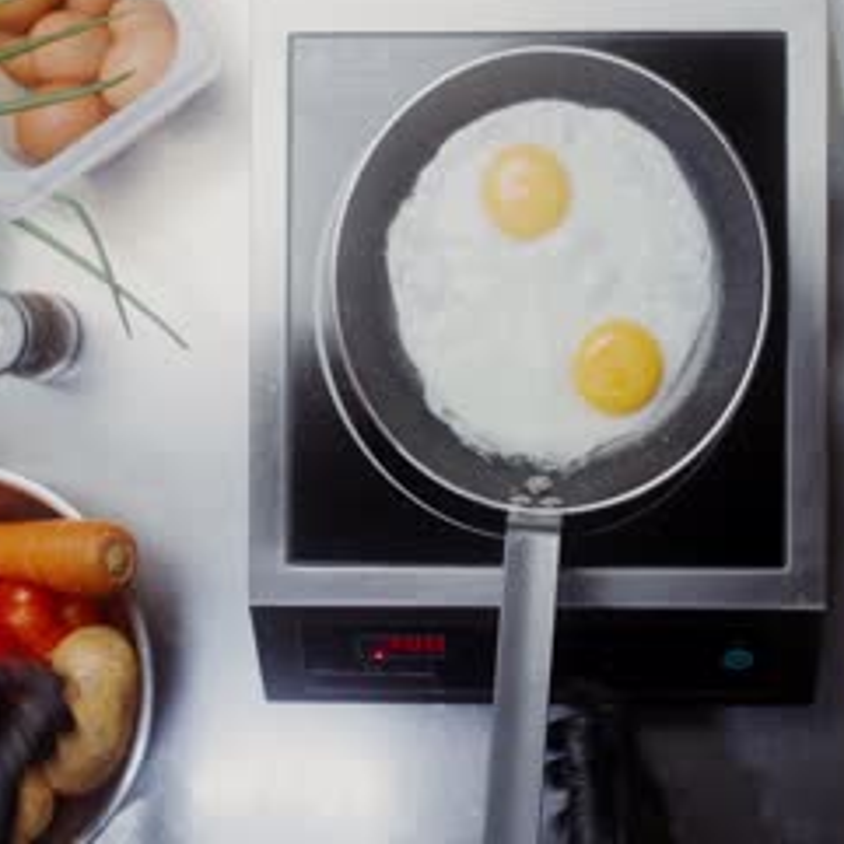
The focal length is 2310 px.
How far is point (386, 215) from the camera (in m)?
1.245
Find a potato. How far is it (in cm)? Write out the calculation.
Pixel: (92, 709)
Edges: (82, 793), (103, 628)
Apparent span = sqrt((103 - 82)^2 + (793 - 628)^2) = 166 px
Actual span ≈ 9.0 cm
Distance = focal length * actual span / apparent span = 2310 * 9.0 / 166 = 125.2 cm
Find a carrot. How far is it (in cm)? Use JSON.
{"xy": [57, 555], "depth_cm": 126.5}
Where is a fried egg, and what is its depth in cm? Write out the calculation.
Pixel: (551, 281)
Edges: (548, 467), (555, 103)
Apparent span = sqrt((555 - 548)^2 + (467 - 103)^2) = 364 px
Actual span ≈ 19.5 cm
Distance = focal length * actual span / apparent span = 2310 * 19.5 / 364 = 123.8 cm
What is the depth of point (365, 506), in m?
1.303
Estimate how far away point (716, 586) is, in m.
1.291
